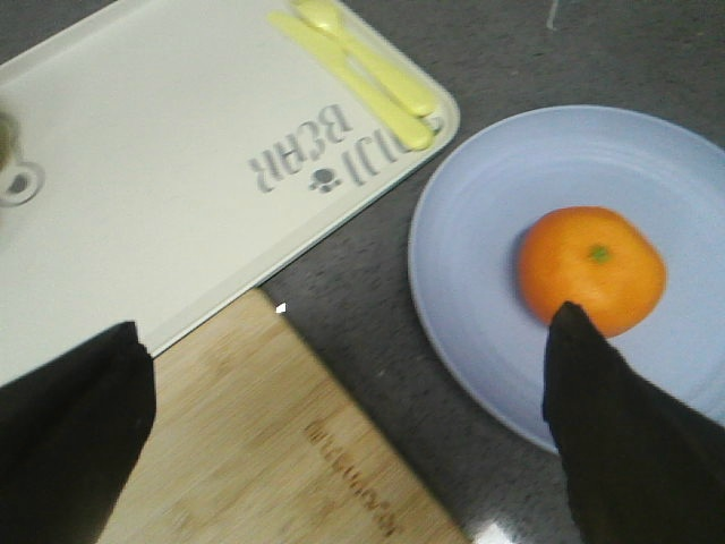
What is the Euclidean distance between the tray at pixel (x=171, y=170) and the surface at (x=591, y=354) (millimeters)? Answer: 351 millimeters.
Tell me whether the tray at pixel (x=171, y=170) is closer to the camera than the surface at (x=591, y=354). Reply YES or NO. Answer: NO.
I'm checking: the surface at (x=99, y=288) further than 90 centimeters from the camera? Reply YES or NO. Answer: NO.
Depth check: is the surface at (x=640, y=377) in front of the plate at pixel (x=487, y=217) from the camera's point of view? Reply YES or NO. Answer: YES.
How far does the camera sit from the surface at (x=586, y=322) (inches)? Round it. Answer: 4 inches.
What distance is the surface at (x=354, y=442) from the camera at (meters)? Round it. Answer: 0.29 meters.
